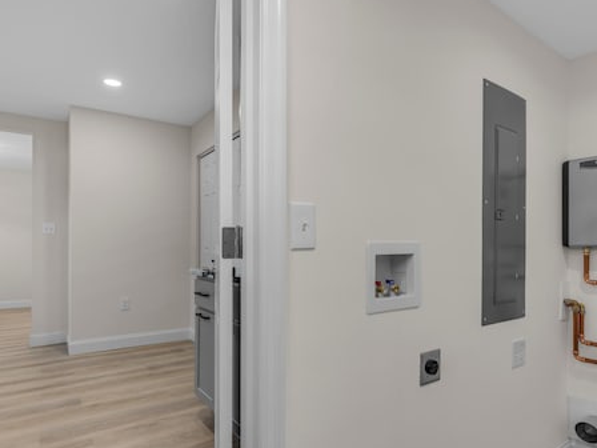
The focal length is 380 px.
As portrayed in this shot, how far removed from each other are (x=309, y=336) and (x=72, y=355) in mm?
3782

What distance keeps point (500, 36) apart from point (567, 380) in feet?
6.26

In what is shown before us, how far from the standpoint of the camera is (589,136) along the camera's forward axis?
2165mm

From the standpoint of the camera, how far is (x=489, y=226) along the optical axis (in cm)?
171

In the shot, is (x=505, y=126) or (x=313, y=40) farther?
(x=505, y=126)

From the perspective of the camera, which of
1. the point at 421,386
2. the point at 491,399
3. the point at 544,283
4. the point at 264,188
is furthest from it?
the point at 544,283

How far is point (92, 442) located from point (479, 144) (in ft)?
8.61

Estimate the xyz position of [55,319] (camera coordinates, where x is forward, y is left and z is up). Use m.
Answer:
(4.36, 2.76, -1.08)

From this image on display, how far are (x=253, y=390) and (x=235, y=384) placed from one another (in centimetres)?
35

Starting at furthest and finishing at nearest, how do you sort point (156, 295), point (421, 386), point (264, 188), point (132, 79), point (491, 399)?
point (156, 295), point (132, 79), point (491, 399), point (421, 386), point (264, 188)

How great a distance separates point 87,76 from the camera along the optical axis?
3.29m

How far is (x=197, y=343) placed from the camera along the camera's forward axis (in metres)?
2.48

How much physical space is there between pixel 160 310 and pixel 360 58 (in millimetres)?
4046

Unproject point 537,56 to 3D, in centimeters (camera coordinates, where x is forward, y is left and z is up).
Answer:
(204, -127, 88)

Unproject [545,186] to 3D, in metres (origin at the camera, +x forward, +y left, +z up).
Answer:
(2.07, -1.33, 0.20)

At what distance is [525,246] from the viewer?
1.92m

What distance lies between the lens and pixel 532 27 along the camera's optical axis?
1.94 metres

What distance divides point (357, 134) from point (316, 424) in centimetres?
91

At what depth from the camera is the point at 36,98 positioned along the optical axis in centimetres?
376

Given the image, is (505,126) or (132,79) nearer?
(505,126)

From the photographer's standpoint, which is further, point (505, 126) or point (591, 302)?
point (591, 302)

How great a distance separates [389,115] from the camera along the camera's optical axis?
1.35 metres

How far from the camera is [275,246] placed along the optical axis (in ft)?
3.45
